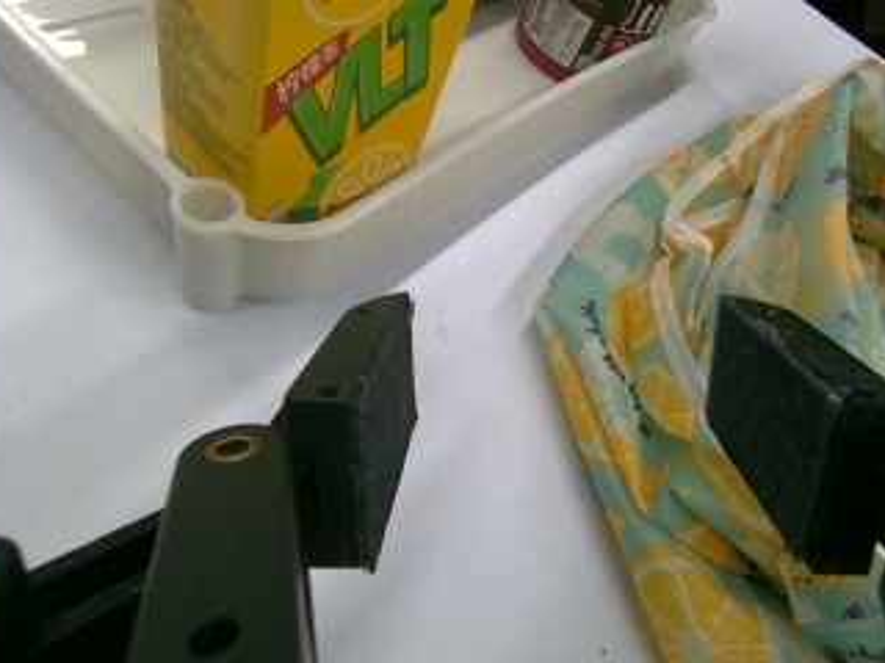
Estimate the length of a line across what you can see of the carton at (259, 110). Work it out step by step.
Real size ≈ 7.2 cm
Edges: (164, 110), (432, 110)
Apparent size = 432 - 164 = 268 px
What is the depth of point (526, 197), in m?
0.247
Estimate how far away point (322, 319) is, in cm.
18.3
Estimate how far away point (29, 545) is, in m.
0.129
